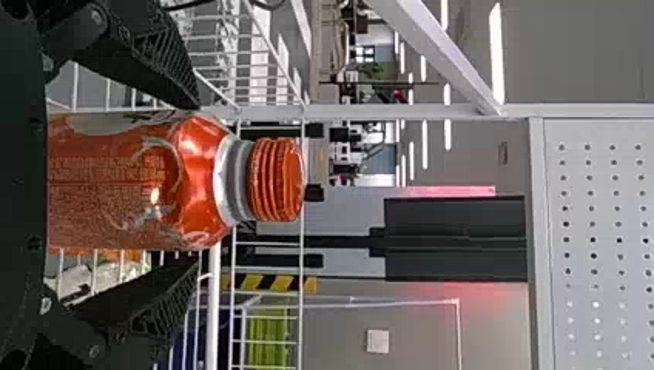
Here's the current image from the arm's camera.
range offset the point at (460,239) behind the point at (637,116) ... 0.91 metres
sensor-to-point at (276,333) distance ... 1.65 metres
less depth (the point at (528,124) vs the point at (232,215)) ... the point at (232,215)
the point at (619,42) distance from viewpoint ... 2.22 metres
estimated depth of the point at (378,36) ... 10.63 metres
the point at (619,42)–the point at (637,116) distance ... 2.64 metres
